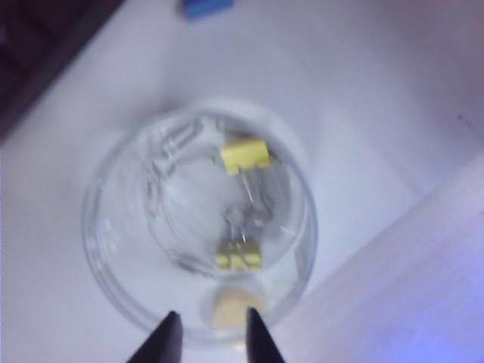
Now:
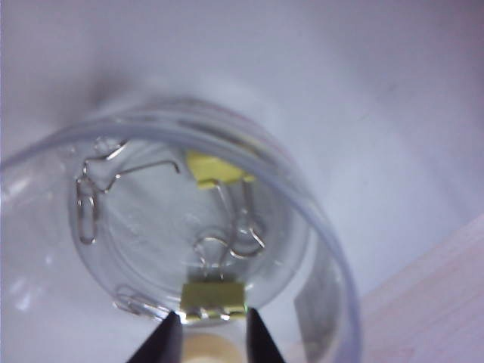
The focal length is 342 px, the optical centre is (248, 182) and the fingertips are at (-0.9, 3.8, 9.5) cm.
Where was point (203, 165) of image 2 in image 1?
[232, 156]
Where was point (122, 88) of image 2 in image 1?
[180, 107]
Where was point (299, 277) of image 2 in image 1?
[299, 240]
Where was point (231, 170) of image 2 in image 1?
[249, 159]
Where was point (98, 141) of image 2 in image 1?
[164, 141]
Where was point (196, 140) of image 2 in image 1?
[227, 139]
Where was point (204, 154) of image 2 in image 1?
[232, 148]
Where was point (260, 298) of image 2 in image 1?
[271, 256]
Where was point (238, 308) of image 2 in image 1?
[256, 259]
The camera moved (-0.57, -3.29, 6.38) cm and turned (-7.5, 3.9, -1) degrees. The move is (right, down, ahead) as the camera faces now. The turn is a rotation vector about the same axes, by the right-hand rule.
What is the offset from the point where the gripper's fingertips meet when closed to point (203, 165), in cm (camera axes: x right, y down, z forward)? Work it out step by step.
Match in image 1: (232, 156)
Lens distortion: small
Without the rotation = (232, 156) rotated by (7.5, -3.9, 1) degrees = (209, 109)
Parallax in y = 109 − 165 = -56 px
Pixels from centre = 109 − 182 = -73 px
Depth = (focal length × move down − pixels from centre × move ahead) ÷ parallax = (342 × (-3.29) − (-73) × 6.38) ÷ (-56) = (-1125.18 − (-465.74)) ÷ (-56) = -659.44 ÷ (-56) = 11.8 cm
Right of the camera = (x − centre x) × depth ÷ focal length = (203 − 248) × 11.8 ÷ 342 = -1.6 cm
Down from the camera = (y − centre y) × depth ÷ focal length = (165 − 182) × 11.8 ÷ 342 = -0.6 cm
Offset = (right, down, depth) − fingertips = (-1.6, -0.6, 11.8) − (-0.9, 3.8, 9.5) = (-0.7, -4.4, 2.3) cm
Between the fingers? no
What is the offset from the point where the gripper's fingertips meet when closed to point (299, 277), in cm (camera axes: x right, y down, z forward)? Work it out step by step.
Match in image 1: (299, 240)
Lens distortion: small
Without the rotation = (299, 240) rotated by (7.5, -3.9, 1) degrees = (274, 195)
Parallax in y = 195 − 277 = -82 px
Pixels from centre = 195 − 182 = 13 px
Depth = (focal length × move down − pixels from centre × move ahead) ÷ parallax = (342 × (-3.29) − 13 × 6.38) ÷ (-82) = (-1125.18 − 82.94) ÷ (-82) = -1208.12 ÷ (-82) = 14.7 cm
Right of the camera = (x − centre x) × depth ÷ focal length = (299 − 248) × 14.7 ÷ 342 = 2.2 cm
Down from the camera = (y − centre y) × depth ÷ focal length = (277 − 182) × 14.7 ÷ 342 = 4.1 cm
Offset = (right, down, depth) − fingertips = (2.2, 4.1, 14.7) − (-0.9, 3.8, 9.5) = (3.1, 0.3, 5.2) cm
Between the fingers? no
